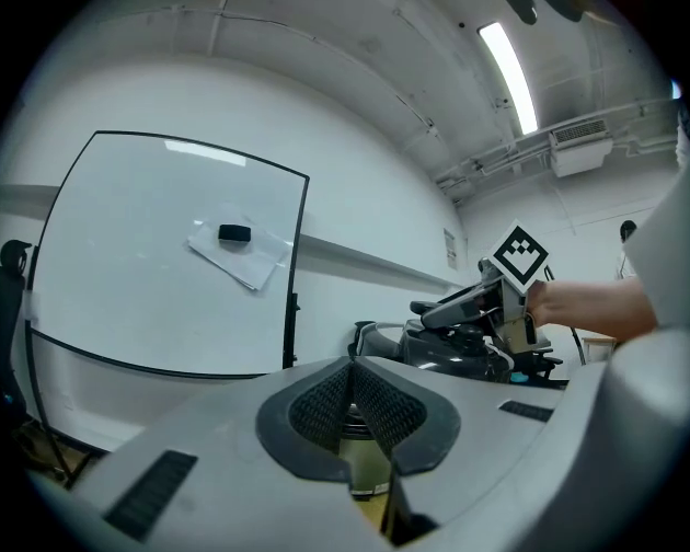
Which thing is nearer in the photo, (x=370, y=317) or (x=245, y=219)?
(x=245, y=219)

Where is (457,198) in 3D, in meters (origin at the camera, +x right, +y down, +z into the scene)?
(1.970, -1.368, 2.431)

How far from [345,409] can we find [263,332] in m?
0.543

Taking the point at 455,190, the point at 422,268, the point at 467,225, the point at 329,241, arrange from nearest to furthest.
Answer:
the point at 329,241
the point at 422,268
the point at 455,190
the point at 467,225

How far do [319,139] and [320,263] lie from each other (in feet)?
2.994

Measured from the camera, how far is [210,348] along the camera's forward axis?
0.424 m

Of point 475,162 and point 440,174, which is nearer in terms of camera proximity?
point 475,162

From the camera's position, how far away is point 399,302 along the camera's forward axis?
1.419 m

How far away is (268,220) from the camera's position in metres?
0.593

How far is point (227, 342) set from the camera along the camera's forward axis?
0.458 metres

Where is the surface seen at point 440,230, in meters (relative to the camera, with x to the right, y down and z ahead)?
(1.220, -0.584, 1.900)

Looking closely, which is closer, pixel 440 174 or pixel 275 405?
pixel 275 405

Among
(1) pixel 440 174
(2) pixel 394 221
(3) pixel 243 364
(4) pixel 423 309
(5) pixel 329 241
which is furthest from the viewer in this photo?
(1) pixel 440 174

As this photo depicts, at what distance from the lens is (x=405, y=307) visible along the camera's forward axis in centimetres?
147.0

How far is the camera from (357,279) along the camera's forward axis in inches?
46.69

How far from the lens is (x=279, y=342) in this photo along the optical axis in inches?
22.05

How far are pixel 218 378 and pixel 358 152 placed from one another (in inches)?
66.39

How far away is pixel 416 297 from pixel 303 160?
1531 mm

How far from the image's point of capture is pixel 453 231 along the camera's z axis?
2224 millimetres

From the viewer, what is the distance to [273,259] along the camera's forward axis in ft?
1.926

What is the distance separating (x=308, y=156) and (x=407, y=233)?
3.354 ft

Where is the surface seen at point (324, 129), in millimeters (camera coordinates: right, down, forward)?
(-161, -1143, 1043)

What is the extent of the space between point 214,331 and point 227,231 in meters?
0.330
